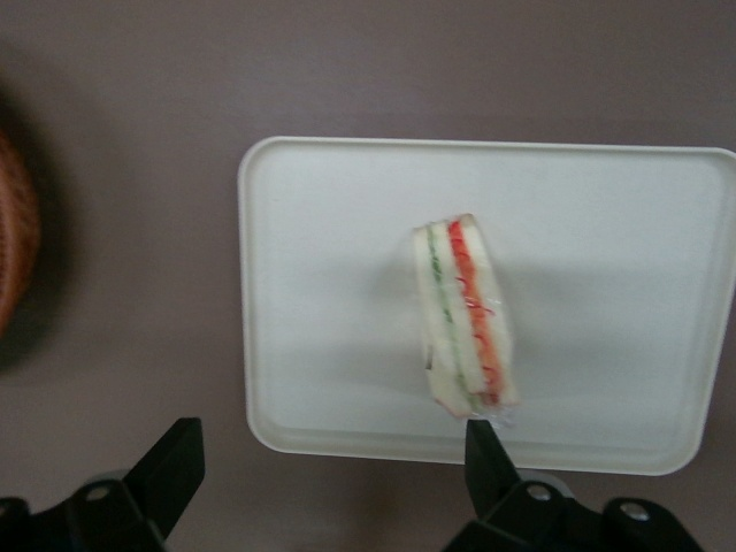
### Find how much deeper the point at 536,442 is than the point at 431,301 in this image. Report lengths in inches.
2.6 inches

### Can you measure the point at 568,459 to the point at 214,237 in inches?
13.9 inches

### In the actual world, the point at 431,301 is how far from the point at 536,442 in inches?
6.8 inches

### quick q: the point at 266,439 under 20 inches from the cam? Write 1 for yes and 0 for no.
1

### I need to know which is nearer the camera, the point at 568,459 or the point at 580,150.
the point at 580,150

